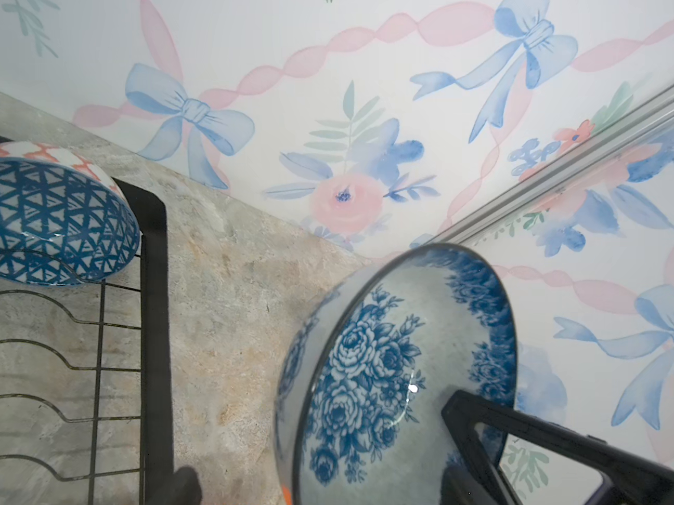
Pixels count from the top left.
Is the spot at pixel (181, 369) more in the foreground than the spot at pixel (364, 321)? no
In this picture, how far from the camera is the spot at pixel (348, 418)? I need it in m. 0.157
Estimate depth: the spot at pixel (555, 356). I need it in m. 0.558
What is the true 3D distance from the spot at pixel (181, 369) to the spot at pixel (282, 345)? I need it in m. 0.137
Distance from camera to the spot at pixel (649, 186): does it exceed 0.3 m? yes
